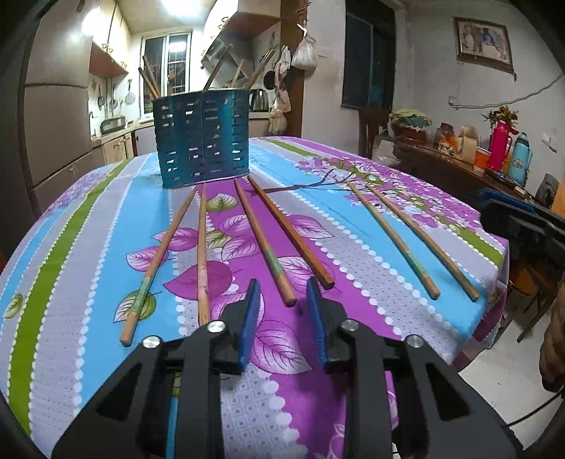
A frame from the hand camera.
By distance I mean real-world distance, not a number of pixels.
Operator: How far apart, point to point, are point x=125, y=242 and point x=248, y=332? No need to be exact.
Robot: ~17 centimeters
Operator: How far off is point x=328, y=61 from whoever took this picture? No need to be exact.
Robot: ~116 centimeters
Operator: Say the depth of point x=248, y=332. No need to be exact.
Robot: ~8 centimeters
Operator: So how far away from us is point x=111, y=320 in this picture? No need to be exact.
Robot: ~10 centimeters
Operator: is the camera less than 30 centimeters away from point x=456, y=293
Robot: yes
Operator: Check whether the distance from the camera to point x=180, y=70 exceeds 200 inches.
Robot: no
